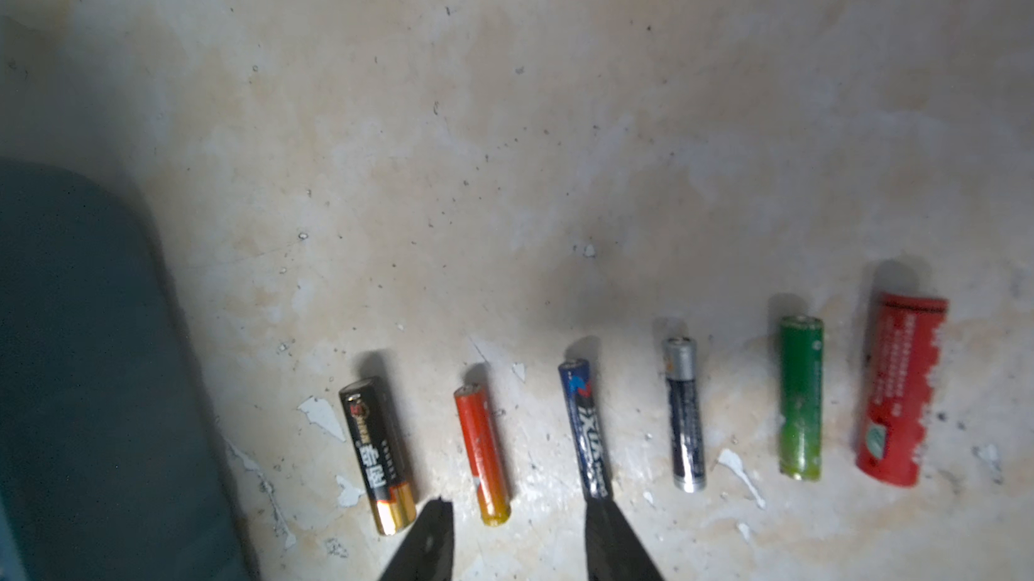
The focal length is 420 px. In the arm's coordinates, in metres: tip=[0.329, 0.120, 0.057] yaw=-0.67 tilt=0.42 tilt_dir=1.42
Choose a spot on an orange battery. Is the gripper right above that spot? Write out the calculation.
Orange battery: at (473, 394)
Spot straight below the gripper: (546, 432)
Gap right in the picture ~ -0.023 m
Gap up in the picture ~ 0.013 m
Picture right, in the arm's axes = (cos(yaw), sin(yaw)) = (cos(-0.67), sin(-0.67)) = (0.784, -0.621)
Picture up, in the arm's axes = (-sin(yaw), cos(yaw)) = (0.621, 0.784)
Move = gap right * picture right + gap up * picture up = -0.023 * (0.784, -0.621) + 0.013 * (0.621, 0.784) = (-0.010, 0.024) m
New position = tip + move = (0.329, 0.120) + (-0.010, 0.024) = (0.319, 0.144) m
Length of the move = sqrt((-0.010)**2 + 0.024**2) = 0.026 m
Lined up (within 0.02 m)? 0.026 >= 0.02, so no
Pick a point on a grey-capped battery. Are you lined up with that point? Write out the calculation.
Grey-capped battery: at (678, 347)
Spot straight below the gripper: (546, 432)
Gap right in the picture ~ 0.039 m
Gap up in the picture ~ 0.031 m
Picture right, in the arm's axes = (cos(yaw), sin(yaw)) = (cos(-0.67), sin(-0.67)) = (0.784, -0.621)
Picture up, in the arm's axes = (-sin(yaw), cos(yaw)) = (0.621, 0.784)
Move = gap right * picture right + gap up * picture up = 0.039 * (0.784, -0.621) + 0.031 * (0.621, 0.784) = (0.050, 0.000) m
New position = tip + move = (0.329, 0.120) + (0.050, 0.000) = (0.379, 0.120) m
Length of the move = sqrt(0.050**2 + 0.000**2) = 0.050 m
Lined up (within 0.02 m)? 0.050 >= 0.02, so no
